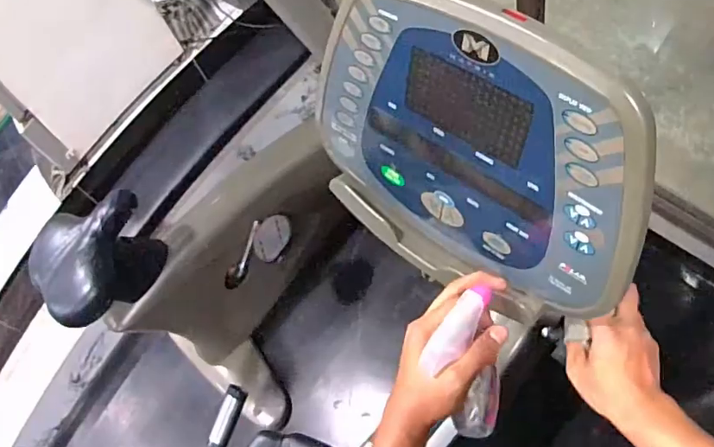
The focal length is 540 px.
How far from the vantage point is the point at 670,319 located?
139.2 centimetres

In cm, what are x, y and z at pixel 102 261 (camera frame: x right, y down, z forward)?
(-58.0, 8.3, 110.0)

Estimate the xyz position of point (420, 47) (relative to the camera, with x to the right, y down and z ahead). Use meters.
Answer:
(0.050, -0.147, 0.430)

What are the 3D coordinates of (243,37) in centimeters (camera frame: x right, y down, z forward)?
(-47.3, -71.1, 198.0)

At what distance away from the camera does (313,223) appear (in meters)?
1.651

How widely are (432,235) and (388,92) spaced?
15.0cm

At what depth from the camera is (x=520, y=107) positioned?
38.7 cm

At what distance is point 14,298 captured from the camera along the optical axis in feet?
6.161

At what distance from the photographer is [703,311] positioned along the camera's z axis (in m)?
1.342

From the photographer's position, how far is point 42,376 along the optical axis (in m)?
2.006

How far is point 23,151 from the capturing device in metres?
2.025

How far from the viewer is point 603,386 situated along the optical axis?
1.469 feet

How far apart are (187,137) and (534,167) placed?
5.504 ft

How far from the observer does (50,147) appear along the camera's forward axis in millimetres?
1722
